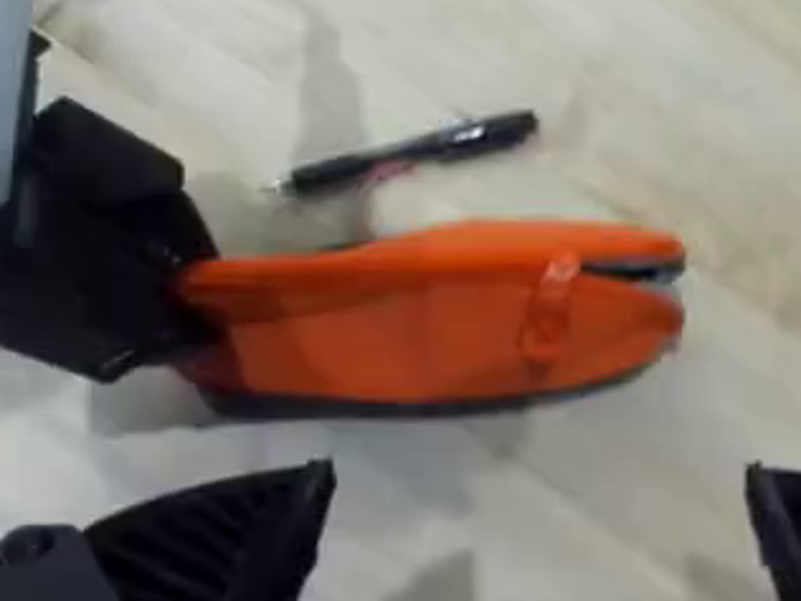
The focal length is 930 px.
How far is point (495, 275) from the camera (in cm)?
36.9
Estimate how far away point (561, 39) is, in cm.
49.4
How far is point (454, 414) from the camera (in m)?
0.451
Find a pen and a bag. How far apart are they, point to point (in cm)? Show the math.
Pen: at (414, 153), depth: about 46.9 cm
Bag: at (432, 313), depth: about 37.6 cm
Gap in the image plane: about 9.1 cm
Depth gap = 46.9 - 37.6 = 9.3 cm
Total distance = sqrt(gap in the image plane^2 + depth gap^2) = sqrt(9.1^2 + 9.3^2) = 13.0 cm
